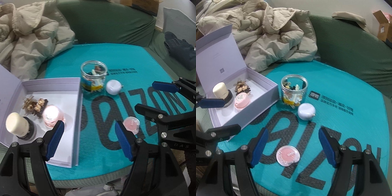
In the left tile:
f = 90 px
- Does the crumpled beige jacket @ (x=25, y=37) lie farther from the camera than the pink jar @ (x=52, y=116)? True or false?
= True
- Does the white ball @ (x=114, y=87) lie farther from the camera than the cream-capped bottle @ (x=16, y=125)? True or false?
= True
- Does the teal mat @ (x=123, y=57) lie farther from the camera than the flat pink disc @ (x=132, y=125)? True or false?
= True
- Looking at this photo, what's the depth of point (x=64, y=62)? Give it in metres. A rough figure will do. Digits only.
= 0.39
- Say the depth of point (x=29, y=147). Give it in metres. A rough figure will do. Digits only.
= 0.06
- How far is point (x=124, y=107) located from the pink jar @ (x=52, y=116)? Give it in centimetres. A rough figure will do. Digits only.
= 21
